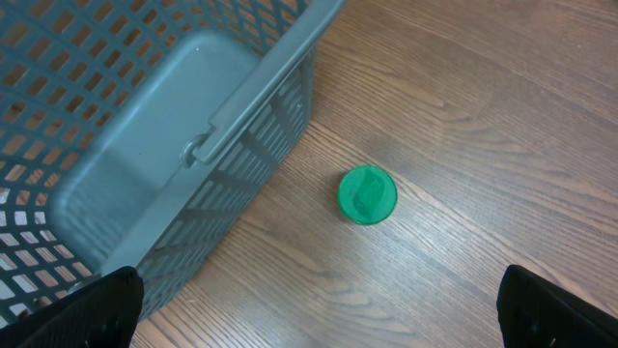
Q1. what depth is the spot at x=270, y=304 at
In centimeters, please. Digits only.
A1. 41.7

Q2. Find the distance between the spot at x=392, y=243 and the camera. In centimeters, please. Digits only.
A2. 41.5

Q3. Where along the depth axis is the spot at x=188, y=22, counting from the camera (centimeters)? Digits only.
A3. 43.6

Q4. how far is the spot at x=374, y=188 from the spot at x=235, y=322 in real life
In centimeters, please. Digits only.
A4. 26.0

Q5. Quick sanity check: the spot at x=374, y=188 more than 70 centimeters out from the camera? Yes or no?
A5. No

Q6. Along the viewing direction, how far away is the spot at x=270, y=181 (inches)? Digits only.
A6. 17.5

